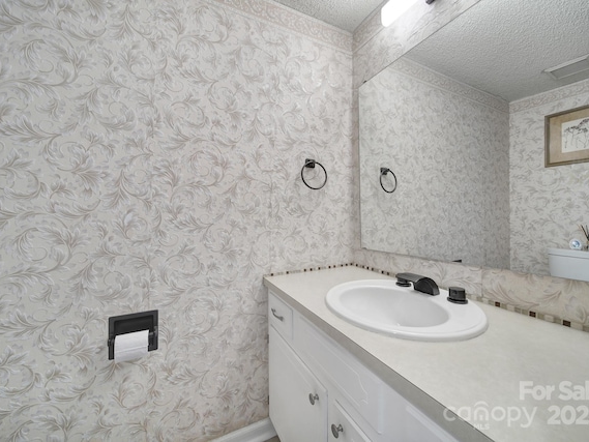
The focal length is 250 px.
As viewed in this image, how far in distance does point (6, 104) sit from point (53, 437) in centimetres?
116

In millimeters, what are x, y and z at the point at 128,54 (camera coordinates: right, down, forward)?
(-647, -650, 989)

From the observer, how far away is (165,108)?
41.0 inches

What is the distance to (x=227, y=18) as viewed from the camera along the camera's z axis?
1145 mm

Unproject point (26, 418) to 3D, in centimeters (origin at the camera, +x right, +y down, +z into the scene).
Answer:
(-92, 68, 87)

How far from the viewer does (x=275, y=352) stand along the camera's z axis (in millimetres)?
1137

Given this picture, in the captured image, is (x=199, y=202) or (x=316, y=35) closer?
(x=199, y=202)

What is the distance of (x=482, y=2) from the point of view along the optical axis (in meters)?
0.88

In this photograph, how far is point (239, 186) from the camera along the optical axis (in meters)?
1.18

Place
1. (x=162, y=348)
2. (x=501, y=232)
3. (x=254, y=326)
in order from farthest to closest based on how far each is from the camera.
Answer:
(x=254, y=326) → (x=162, y=348) → (x=501, y=232)

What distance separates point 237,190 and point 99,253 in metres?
0.58

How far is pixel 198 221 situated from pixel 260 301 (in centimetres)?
49

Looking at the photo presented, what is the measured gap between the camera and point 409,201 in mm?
1218

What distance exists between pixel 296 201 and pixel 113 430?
1.20m

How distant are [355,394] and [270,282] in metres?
0.60

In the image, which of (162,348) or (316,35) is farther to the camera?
(316,35)

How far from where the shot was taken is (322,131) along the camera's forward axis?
1.39 meters

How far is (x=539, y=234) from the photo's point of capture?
0.79 m

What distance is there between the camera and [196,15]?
1.09 metres

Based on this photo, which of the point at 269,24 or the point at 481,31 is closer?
the point at 481,31

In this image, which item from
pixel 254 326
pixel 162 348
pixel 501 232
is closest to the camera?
pixel 501 232

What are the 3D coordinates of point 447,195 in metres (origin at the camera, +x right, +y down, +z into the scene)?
(0.63, -0.11, 1.05)

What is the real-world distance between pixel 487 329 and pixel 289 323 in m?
0.64
